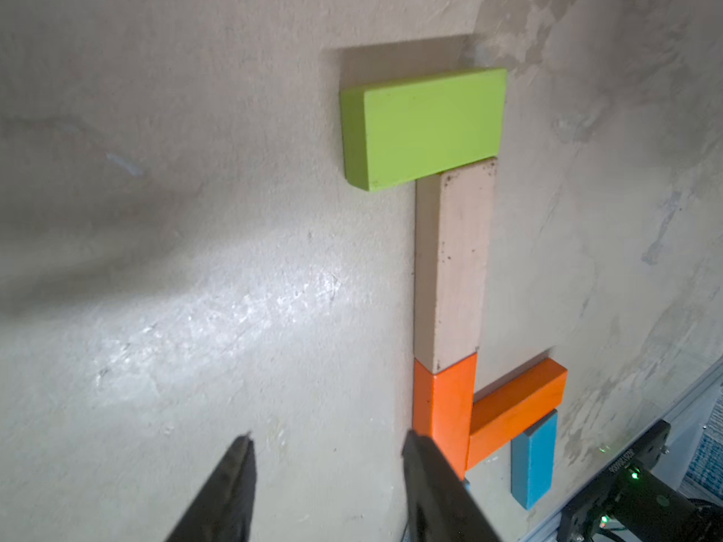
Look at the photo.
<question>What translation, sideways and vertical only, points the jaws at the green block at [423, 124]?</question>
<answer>Needs 2.6cm to the right and 6.6cm up to point at the green block at [423, 124].</answer>
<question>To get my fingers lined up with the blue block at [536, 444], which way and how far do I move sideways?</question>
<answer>13.2cm to the right, approximately.</answer>
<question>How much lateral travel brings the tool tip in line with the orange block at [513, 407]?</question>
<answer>About 10.3cm to the right, I think.</answer>
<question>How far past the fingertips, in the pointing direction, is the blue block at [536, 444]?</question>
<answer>10.6cm or so.</answer>
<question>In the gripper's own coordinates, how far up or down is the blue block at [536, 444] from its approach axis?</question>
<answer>For the arm to point straight at the blue block at [536, 444], its up/down shift in the gripper frame is 13.9cm down.</answer>
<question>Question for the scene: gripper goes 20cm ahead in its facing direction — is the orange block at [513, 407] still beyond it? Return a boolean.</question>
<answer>false</answer>
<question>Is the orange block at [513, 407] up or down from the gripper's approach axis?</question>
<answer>For pointing at the orange block at [513, 407], the required vertical shift in the gripper frame is down.</answer>
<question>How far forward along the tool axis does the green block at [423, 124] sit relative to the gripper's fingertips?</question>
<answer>I'd say 5.9cm.</answer>
